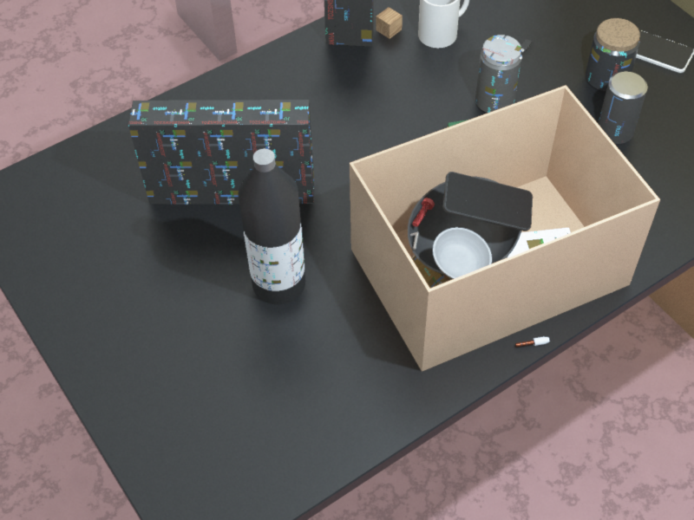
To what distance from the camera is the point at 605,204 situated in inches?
66.42

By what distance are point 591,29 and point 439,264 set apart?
2.569 feet

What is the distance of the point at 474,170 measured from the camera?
5.701 ft

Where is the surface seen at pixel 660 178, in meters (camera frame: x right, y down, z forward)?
(0.551, -0.144, 1.846)

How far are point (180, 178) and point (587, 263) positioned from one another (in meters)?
0.684

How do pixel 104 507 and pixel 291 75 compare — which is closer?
pixel 291 75

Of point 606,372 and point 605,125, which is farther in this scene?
point 606,372

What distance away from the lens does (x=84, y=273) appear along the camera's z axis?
1.745 meters

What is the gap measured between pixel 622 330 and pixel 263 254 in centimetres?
134.2

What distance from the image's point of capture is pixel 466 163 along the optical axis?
1.713m

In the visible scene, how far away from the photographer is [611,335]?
2632 millimetres

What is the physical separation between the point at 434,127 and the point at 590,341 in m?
0.943

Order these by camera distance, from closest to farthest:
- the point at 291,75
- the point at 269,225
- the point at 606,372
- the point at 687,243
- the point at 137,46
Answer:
the point at 269,225, the point at 687,243, the point at 291,75, the point at 606,372, the point at 137,46

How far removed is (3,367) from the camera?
2606mm

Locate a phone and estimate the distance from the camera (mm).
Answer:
[664, 52], 2018 mm

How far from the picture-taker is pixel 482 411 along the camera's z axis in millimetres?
2515

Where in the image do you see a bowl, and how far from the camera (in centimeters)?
(461, 252), 158.9 centimeters

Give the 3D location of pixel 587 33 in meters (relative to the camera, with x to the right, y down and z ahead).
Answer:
(0.473, -0.445, 2.064)

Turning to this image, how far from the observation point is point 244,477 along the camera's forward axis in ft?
5.011
